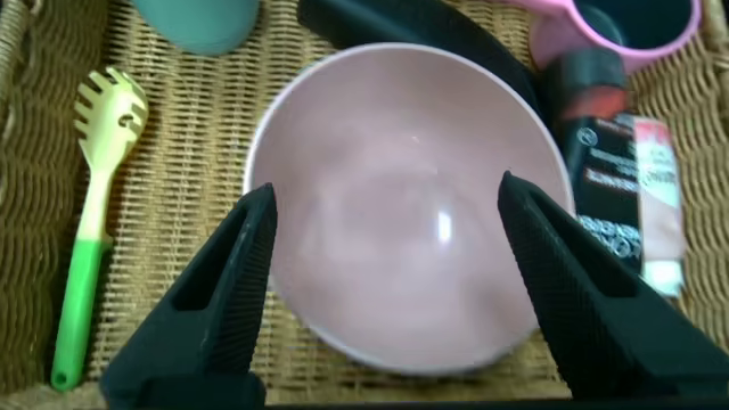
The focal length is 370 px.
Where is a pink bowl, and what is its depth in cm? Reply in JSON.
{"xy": [398, 205], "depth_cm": 23.9}
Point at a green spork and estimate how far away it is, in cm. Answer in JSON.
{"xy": [92, 216], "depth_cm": 20.2}
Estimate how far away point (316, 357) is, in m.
0.213
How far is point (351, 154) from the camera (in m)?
0.229
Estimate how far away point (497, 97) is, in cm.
18.3
